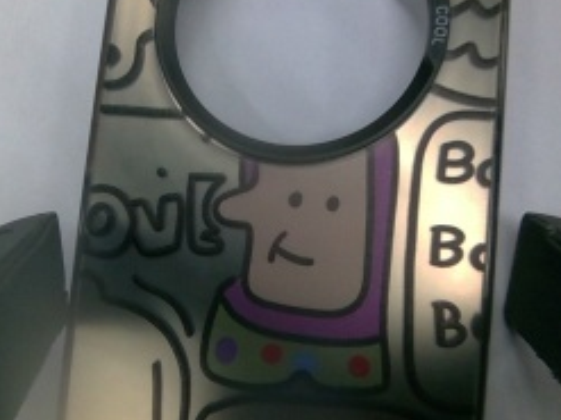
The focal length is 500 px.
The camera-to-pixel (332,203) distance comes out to 9.4 cm.
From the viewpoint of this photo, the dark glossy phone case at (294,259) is 9.4 cm away.
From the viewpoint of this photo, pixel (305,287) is 9.4 cm away.
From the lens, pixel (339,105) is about 10.4 cm away.
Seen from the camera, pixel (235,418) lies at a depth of 9.3 cm.
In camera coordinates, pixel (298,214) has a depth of 9.5 cm.
